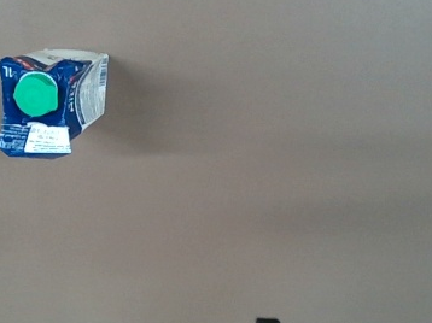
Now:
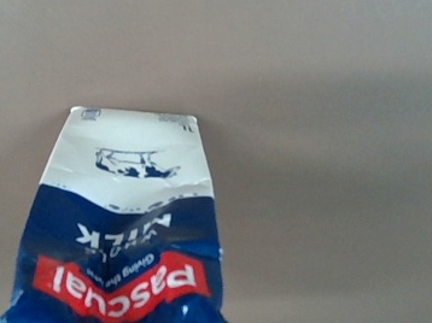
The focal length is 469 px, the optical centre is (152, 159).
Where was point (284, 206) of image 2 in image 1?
[163, 93]
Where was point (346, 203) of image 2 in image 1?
[199, 91]
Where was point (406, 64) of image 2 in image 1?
[223, 10]
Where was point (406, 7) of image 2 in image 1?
out of view
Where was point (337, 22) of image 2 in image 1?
out of view
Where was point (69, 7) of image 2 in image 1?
out of view
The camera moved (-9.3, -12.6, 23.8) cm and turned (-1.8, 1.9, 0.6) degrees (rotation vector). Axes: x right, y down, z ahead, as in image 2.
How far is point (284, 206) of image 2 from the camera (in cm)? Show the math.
In image 1: (163, 93)
Lens distortion: small
Without the rotation = (163, 93) rotated by (1.8, -1.9, -0.6) degrees = (147, 78)
Disparity in x = 147 - 284 = -137 px
Pixels from centre = 147 - 152 = -5 px
Depth = (focal length × move right - pixels from centre × move ahead) / disparity = (469 × (-9.3) - (-5) × 23.8) / (-137) = (-4361.7 - (-119)) / (-137) = -4242.7 / (-137) = 31.0 cm
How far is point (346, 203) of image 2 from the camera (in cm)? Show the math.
In image 1: (199, 91)
Lens distortion: small
Without the rotation = (199, 91) rotated by (1.8, -1.9, -0.6) degrees = (183, 76)
Disparity in x = 183 - 346 = -163 px
Pixels from centre = 183 - 152 = 31 px
Depth = (focal length × move right - pixels from centre × move ahead) / disparity = (469 × (-9.3) - 31 × 23.8) / (-163) = (-4361.7 - 737.8) / (-163) = -5099.5 / (-163) = 31.3 cm
